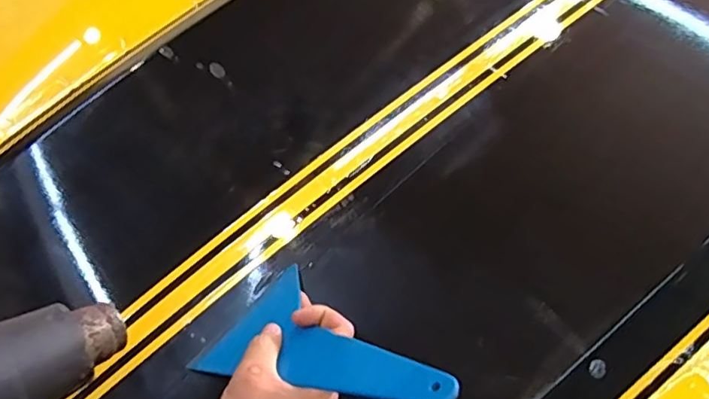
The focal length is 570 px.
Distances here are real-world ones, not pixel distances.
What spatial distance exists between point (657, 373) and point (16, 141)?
753 millimetres

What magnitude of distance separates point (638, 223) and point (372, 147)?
321 millimetres

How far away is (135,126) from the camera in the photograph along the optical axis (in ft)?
4.082

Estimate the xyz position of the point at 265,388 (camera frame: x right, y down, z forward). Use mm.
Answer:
(-67, 142, 421)

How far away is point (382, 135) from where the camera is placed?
63.2 centimetres

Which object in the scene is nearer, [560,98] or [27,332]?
[27,332]

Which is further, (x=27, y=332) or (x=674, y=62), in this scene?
(x=674, y=62)

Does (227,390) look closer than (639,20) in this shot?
Yes

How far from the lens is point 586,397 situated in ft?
1.711

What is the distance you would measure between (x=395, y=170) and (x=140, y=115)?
2.739 ft

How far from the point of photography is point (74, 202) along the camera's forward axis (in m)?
1.249

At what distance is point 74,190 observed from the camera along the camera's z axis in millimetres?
1229

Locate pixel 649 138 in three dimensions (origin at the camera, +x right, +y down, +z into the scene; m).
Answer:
(0.387, -0.080, 0.758)

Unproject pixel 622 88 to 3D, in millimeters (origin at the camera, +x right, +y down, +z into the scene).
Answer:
(355, -147, 763)

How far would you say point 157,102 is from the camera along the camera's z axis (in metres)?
1.240

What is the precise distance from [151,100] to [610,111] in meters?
0.923

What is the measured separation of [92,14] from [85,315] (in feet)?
3.684

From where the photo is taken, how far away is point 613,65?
2.499 ft

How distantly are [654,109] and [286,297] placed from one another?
21.54 inches

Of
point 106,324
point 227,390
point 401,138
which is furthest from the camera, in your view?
point 401,138

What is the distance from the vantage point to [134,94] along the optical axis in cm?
122.8

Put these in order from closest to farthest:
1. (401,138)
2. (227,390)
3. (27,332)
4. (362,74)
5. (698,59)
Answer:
(27,332) < (227,390) < (401,138) < (698,59) < (362,74)

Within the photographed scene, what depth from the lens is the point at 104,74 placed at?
0.722m
